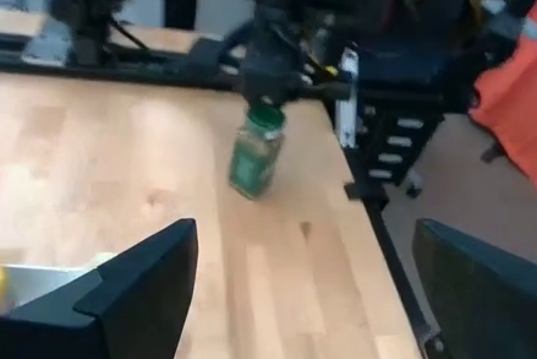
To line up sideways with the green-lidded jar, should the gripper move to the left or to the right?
left

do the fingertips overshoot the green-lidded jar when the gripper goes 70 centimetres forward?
Yes.

